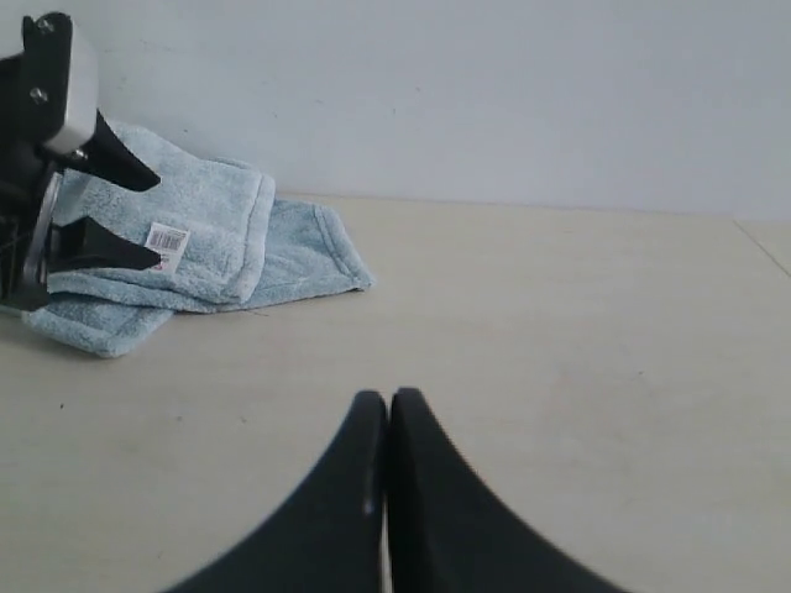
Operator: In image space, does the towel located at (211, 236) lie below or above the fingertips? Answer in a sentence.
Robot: The towel located at (211, 236) appears above the fingertips in the picture.
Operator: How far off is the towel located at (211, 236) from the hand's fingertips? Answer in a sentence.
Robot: The Euclidean distance from the gripper fingertips to the towel located at (211, 236) is 41.3 cm.
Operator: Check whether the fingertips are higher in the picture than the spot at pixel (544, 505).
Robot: Yes.
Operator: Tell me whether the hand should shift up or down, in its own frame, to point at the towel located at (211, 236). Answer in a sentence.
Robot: In gripper coordinates, the vertical direction toward the towel located at (211, 236) is down.
